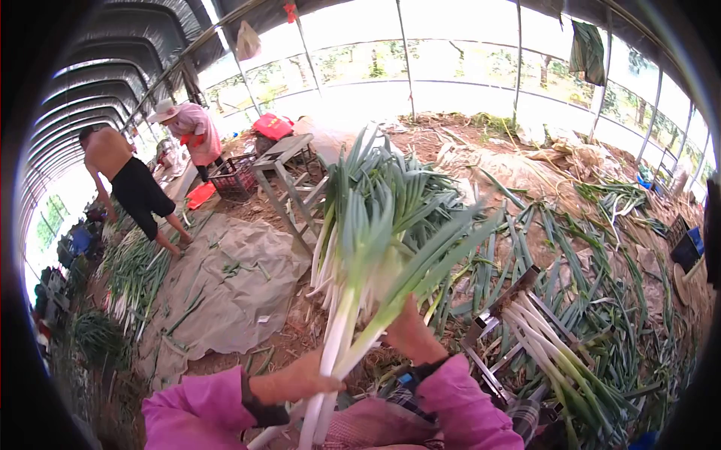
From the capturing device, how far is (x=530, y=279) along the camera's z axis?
65.3 centimetres

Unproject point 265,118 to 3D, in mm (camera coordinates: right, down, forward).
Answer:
(-953, -1032, 1752)

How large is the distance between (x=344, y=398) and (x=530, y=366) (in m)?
0.758

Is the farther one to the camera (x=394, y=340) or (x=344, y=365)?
(x=394, y=340)

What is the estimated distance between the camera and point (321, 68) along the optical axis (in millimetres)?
4179

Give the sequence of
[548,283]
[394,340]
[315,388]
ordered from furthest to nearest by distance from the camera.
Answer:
[548,283] > [394,340] > [315,388]

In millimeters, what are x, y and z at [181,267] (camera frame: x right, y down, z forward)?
(-1439, 267, 1298)

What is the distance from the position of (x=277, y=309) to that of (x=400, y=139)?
1681mm

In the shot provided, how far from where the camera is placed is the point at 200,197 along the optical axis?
6.427ft

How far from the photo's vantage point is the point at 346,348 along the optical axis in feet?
1.112

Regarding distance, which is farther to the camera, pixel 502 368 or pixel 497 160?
pixel 497 160

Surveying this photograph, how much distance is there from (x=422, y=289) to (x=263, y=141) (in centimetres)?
192.2

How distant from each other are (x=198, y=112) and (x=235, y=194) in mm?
858

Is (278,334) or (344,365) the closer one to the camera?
(344,365)

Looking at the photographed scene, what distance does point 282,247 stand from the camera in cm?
132.8

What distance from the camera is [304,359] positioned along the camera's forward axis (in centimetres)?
30.0

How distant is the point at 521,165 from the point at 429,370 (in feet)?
5.446

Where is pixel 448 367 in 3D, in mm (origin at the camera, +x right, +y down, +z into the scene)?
(119, 208, 298)

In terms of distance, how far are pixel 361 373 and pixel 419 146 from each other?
170.6 cm

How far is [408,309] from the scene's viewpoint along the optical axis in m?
0.356

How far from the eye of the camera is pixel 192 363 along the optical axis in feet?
2.730

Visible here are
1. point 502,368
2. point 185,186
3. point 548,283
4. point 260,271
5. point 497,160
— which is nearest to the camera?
point 502,368

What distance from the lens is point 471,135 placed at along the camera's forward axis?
1847 mm
